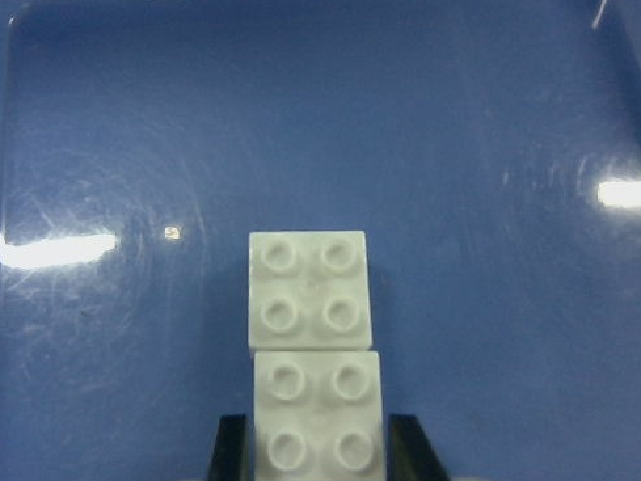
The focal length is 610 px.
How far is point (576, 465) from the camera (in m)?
0.166
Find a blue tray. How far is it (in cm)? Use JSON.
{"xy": [114, 444], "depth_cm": 16.8}
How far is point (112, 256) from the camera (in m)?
0.188
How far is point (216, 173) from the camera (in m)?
0.198
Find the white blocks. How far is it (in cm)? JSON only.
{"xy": [310, 313], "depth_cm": 16.2}
